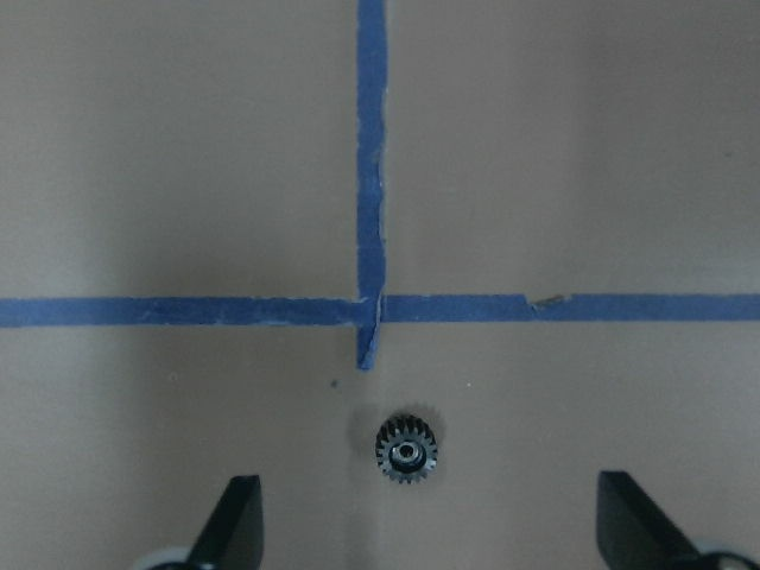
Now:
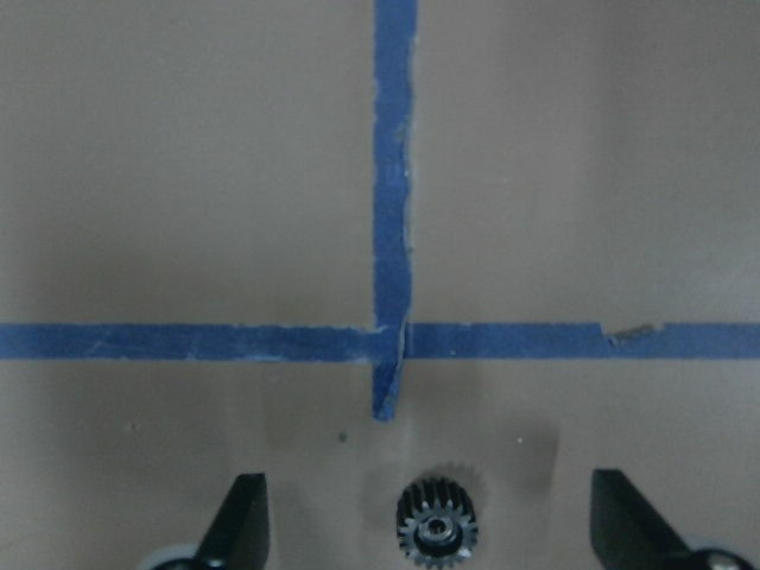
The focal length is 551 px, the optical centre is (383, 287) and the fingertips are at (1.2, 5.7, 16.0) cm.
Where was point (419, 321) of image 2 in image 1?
[391, 293]
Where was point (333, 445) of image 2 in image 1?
[327, 391]
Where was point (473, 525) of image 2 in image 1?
[433, 447]
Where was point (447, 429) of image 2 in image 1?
[413, 377]
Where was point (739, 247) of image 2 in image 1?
[622, 238]
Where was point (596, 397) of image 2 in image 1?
[524, 350]
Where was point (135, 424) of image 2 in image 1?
[175, 375]
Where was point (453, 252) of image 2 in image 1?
[415, 242]
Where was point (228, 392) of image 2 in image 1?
[246, 350]
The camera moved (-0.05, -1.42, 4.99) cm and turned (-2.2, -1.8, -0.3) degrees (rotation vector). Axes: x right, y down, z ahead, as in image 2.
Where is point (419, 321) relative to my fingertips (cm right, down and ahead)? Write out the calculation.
Same point in image 1: (391, 293)
Lens distortion: small
With the camera's turn undone = (391, 293) rotated by (2.2, 1.8, 0.3) degrees = (408, 272)
Parallax in y = 272 − 321 = -49 px
Pixels from centre = 272 − 287 = -15 px
Depth = (focal length × move down − pixels from centre × move ahead) / parallax = (551 × (-1.42) − (-15) × 4.99) / (-49) = (-782.42 − (-74.85)) / (-49) = -707.57 / (-49) = 14.4 cm
Right of the camera = (x − centre x) × depth / focal length = (419 − 383) × 14.4 / 551 = 0.9 cm
Down from the camera = (y − centre y) × depth / focal length = (321 − 287) × 14.4 / 551 = 0.9 cm
Offset = (right, down, depth) − fingertips = (0.9, 0.9, 14.4) − (1.2, 5.7, 16.0) = (-0.3, -4.8, -1.6) cm
Between the fingers? no
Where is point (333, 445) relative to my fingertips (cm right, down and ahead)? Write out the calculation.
Same point in image 1: (327, 391)
Lens distortion: small
With the camera's turn undone = (327, 391) rotated by (2.2, 1.8, 0.3) degrees = (344, 369)
Parallax in y = 369 − 445 = -76 px
Pixels from centre = 369 − 287 = 82 px
Depth = (focal length × move down − pixels from centre × move ahead) / parallax = (551 × (-1.42) − 82 × 4.99) / (-76) = (-782.42 − 409.18) / (-76) = -1191.6 / (-76) = 15.7 cm
Right of the camera = (x − centre x) × depth / focal length = (333 − 383) × 15.7 / 551 = -1.4 cm
Down from the camera = (y − centre y) × depth / focal length = (445 − 287) × 15.7 / 551 = 4.5 cm
Offset = (right, down, depth) − fingertips = (-1.4, 4.5, 15.7) − (1.2, 5.7, 16.0) = (-2.6, -1.2, -0.3) cm
Between the fingers? maybe
